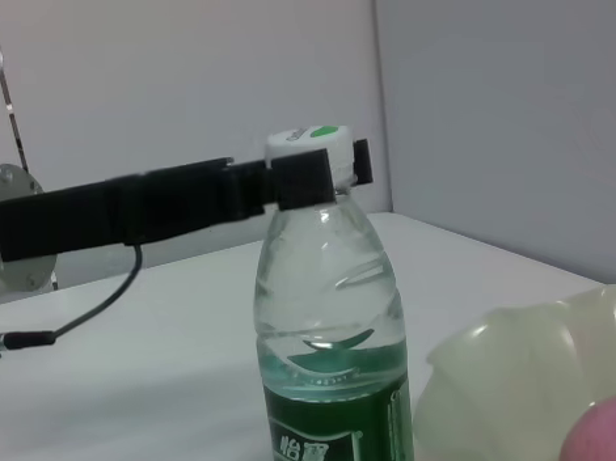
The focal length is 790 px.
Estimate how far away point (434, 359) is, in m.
0.373
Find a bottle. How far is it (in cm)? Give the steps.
Pixel: (328, 308)
Opposite edges: (258, 355), (405, 339)
Span in pixels = √((405 − 258)² + (355 − 339)²) = 148 px
Actual span ≈ 5.8 cm
Distance from the camera = focal length × actual span / span in pixels = 790 × 5.8 / 148 = 31.0 cm
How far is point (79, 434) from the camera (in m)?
0.477
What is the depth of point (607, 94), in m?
0.537
